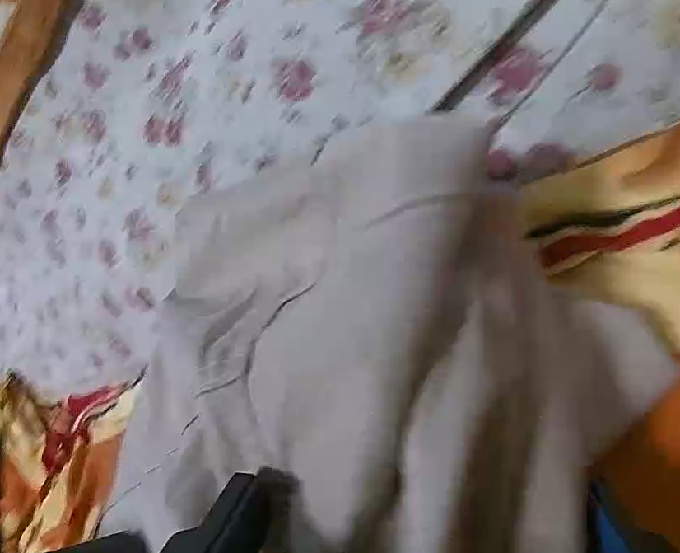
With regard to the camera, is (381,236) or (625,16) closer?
(381,236)

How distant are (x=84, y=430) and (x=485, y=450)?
58.9cm

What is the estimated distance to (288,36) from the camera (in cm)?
26.8

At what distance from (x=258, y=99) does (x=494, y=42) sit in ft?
0.47

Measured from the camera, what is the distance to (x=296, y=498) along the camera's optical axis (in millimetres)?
106

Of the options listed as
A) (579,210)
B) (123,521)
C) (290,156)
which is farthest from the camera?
(290,156)

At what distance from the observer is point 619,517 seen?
8.1 cm

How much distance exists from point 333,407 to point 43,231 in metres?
0.53

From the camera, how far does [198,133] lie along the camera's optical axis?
32.3 centimetres

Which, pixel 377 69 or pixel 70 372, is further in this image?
pixel 70 372

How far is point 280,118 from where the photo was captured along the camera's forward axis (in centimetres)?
28.3

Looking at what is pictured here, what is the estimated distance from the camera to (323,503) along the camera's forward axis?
10.0 centimetres

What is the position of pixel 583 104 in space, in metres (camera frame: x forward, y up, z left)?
(0.203, 0.082, -0.107)

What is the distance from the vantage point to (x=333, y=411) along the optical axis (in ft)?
0.36

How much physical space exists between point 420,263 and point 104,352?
489 mm

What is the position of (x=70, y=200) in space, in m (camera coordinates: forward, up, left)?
(0.452, 0.082, 0.270)

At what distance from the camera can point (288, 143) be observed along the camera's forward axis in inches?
11.20

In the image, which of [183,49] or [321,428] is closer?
[321,428]

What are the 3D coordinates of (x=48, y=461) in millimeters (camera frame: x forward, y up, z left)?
(609, -244, 430)

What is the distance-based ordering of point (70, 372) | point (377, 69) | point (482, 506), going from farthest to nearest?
1. point (70, 372)
2. point (377, 69)
3. point (482, 506)

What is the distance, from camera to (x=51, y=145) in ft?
1.43

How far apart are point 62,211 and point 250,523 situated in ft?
1.55

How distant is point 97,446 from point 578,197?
19.89 inches
